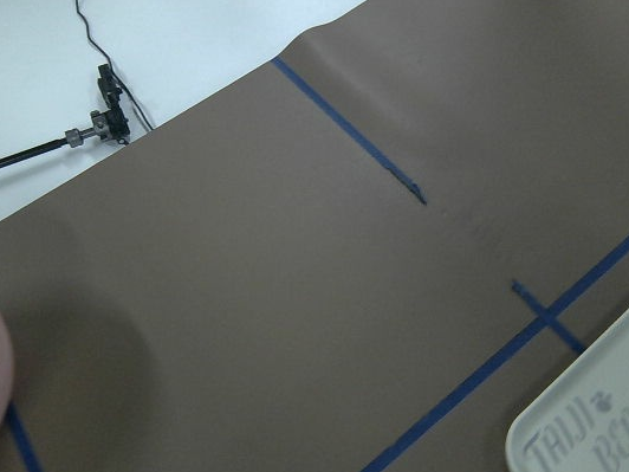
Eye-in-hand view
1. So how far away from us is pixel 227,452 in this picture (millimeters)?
436 mm.
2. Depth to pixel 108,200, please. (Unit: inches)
21.6 in.
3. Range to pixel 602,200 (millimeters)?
525 mm.
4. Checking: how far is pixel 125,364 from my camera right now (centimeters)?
47.0 cm.
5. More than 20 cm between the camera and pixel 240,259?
Yes.
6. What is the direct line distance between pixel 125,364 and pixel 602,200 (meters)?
0.459 m.
